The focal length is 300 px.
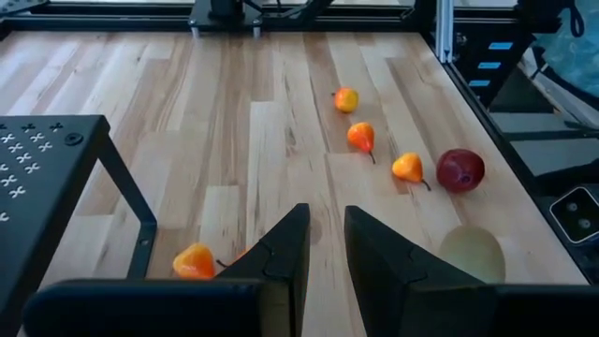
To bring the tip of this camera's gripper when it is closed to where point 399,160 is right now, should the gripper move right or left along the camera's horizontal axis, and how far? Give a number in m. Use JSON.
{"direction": "right", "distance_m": 0.098}

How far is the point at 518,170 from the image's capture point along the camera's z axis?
1.182 ft

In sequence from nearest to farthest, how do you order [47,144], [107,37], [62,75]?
[47,144], [62,75], [107,37]

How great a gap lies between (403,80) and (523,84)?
6.835 ft

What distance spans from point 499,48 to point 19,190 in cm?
75.7

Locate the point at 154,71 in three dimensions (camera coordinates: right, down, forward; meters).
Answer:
(-0.223, -0.153, 0.459)

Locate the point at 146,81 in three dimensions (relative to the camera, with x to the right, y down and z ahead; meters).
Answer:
(-0.228, -0.132, 0.442)

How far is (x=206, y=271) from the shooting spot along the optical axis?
25.2cm

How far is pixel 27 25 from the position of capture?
0.514m

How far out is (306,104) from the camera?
426 millimetres

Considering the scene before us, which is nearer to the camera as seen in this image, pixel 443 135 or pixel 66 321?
pixel 66 321

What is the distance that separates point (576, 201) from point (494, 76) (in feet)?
1.524

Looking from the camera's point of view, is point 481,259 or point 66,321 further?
point 481,259

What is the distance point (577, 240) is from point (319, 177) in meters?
0.257

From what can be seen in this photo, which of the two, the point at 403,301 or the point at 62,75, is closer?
the point at 403,301

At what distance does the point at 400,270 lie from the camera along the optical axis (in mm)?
62

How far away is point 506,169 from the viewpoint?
363 mm

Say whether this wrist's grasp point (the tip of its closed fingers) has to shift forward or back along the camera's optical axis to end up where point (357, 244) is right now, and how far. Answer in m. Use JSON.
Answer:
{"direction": "back", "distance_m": 0.023}

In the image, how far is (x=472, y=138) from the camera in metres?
0.397

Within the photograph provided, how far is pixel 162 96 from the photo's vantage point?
1.383 feet

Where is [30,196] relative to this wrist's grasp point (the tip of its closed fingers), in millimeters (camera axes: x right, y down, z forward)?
(-148, -7, 43)

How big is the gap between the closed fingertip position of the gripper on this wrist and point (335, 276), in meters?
0.180

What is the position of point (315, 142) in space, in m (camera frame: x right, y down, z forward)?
(0.018, -0.036, 0.378)

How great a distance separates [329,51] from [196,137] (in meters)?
0.285

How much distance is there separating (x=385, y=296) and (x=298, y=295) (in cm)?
2.0

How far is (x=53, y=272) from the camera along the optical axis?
260 millimetres

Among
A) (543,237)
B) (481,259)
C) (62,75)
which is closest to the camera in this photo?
(481,259)
